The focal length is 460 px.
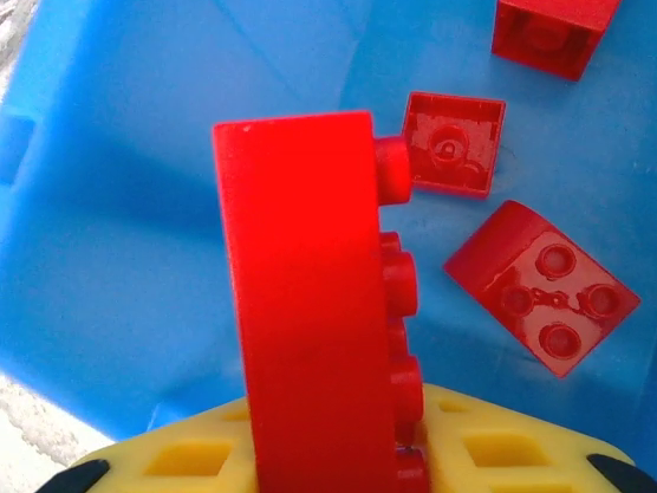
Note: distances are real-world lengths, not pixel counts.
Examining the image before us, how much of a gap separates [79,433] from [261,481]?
0.17m

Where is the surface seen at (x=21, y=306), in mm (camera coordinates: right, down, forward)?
(-52, 10, 79)

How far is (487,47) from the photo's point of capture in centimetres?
16.4

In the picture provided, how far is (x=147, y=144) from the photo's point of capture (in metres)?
0.09

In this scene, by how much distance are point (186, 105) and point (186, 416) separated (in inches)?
3.15

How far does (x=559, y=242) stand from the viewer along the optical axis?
13.3 cm

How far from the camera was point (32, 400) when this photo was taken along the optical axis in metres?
0.21

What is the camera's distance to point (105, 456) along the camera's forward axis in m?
0.07

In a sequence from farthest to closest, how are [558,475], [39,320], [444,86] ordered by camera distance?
[444,86] → [39,320] → [558,475]

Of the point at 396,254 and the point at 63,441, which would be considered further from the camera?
the point at 63,441

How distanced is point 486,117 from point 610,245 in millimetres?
58

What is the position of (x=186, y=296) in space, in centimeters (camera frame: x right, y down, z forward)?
(-3.7, 1.3, 12.1)

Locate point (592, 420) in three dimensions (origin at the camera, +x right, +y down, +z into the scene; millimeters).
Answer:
(82, 54, 142)

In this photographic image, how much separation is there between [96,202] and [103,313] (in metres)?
0.02

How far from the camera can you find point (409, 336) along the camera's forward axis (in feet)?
0.53

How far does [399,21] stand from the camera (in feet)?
0.57

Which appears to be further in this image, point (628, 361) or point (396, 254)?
point (628, 361)

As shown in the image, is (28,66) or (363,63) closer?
(28,66)

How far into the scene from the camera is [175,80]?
0.312 feet

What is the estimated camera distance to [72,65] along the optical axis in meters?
0.07

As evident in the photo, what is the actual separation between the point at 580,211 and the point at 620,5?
7.3cm

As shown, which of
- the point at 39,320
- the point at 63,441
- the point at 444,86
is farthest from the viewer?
the point at 63,441
